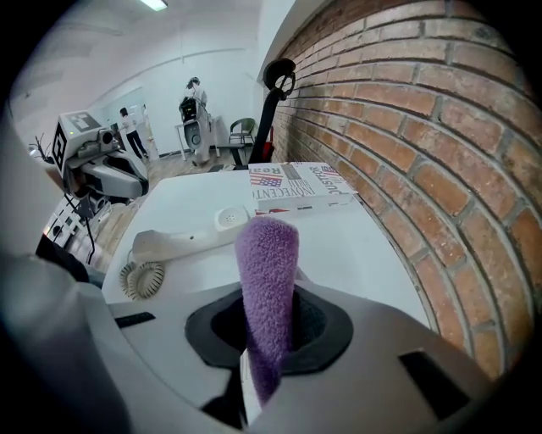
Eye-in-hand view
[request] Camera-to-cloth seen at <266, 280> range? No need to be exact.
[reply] 6 cm
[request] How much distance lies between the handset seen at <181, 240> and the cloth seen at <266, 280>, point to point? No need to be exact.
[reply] 19 cm
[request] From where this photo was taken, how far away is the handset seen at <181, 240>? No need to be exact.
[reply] 18 cm
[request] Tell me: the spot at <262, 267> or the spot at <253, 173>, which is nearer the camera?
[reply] the spot at <262, 267>
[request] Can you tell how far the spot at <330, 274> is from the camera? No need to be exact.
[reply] 18 cm
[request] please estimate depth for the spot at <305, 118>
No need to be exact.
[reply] 56 cm
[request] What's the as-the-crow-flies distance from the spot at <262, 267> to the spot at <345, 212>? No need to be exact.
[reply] 28 cm
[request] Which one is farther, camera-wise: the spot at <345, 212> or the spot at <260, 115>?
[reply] the spot at <260, 115>
